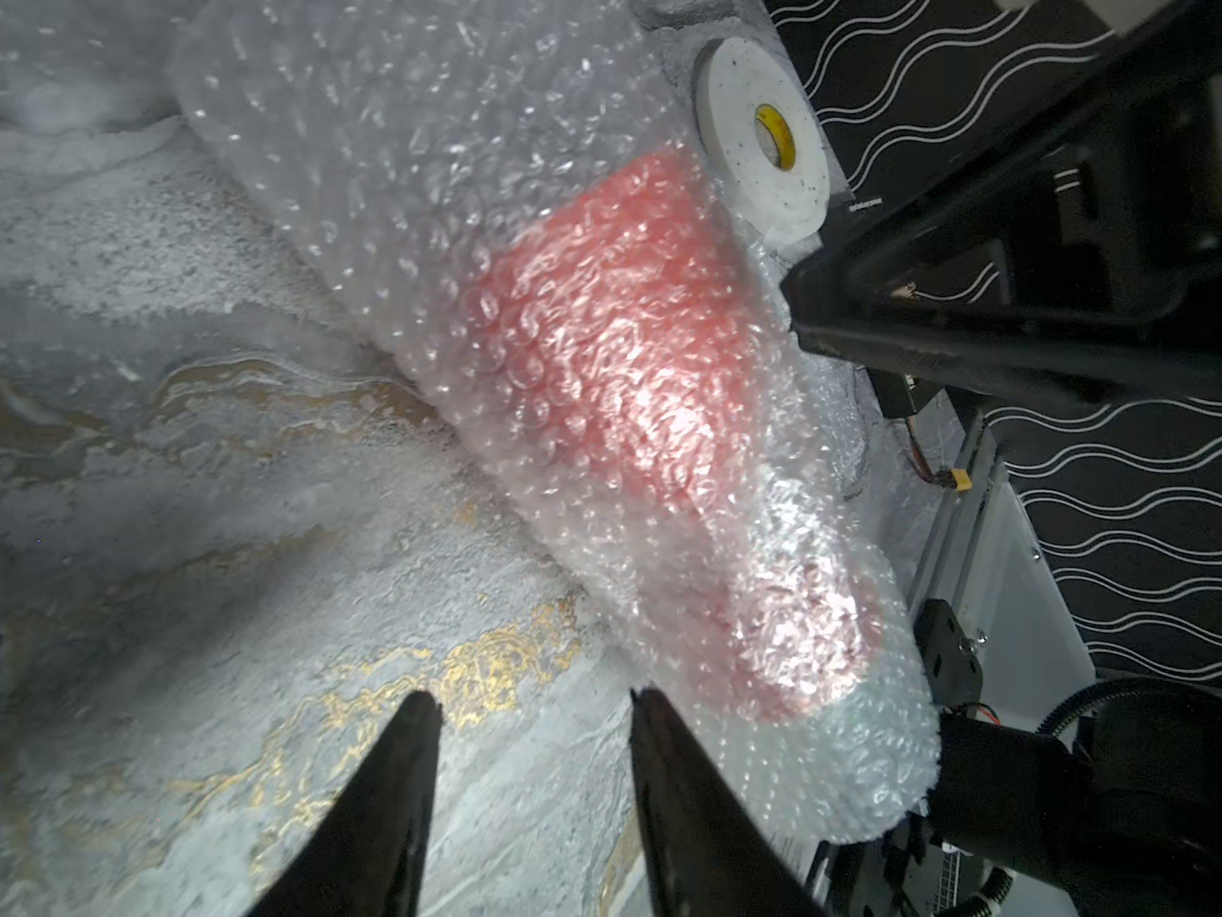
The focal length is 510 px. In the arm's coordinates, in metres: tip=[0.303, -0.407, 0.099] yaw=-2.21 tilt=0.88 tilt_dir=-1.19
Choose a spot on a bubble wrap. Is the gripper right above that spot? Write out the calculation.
Bubble wrap: pixel (462, 147)
Spot straight below the gripper: (403, 668)
Error right in the image: about -0.017 m, ignoring height (the point only appears right of the landing spot because of the viewpoint)
Error up in the image: about 0.117 m
Image right, in the arm's axes = (cos(yaw), sin(yaw)) = (cos(-2.21), sin(-2.21)) = (-0.597, -0.803)
Image up, in the arm's axes = (-sin(yaw), cos(yaw)) = (0.803, -0.597)
Move = error right * image right + error up * image up = -0.017 * (-0.597, -0.803) + 0.117 * (0.803, -0.597) = (0.104, -0.056) m
Target = tip + move = (0.303, -0.407) + (0.104, -0.056) = (0.407, -0.463) m
Distance to move = sqrt(0.104^2 + (-0.056)^2) = 0.118 m
Lined up (within 0.02 m)? 0.118 >= 0.02, so no
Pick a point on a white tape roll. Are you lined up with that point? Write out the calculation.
White tape roll: pixel (758, 122)
Spot straight below the gripper: (403, 668)
Error right in the image: about 0.206 m
Error up in the image: about 0.288 m
Image right, in the arm's axes = (cos(yaw), sin(yaw)) = (cos(-2.21), sin(-2.21)) = (-0.597, -0.803)
Image up, in the arm's axes = (-sin(yaw), cos(yaw)) = (0.803, -0.597)
Move = error right * image right + error up * image up = 0.206 * (-0.597, -0.803) + 0.288 * (0.803, -0.597) = (0.108, -0.337) m
Target = tip + move = (0.303, -0.407) + (0.108, -0.337) = (0.411, -0.744) m
Distance to move = sqrt(0.108^2 + (-0.337)^2) = 0.354 m
Lined up (within 0.02 m)? 0.354 >= 0.02, so no
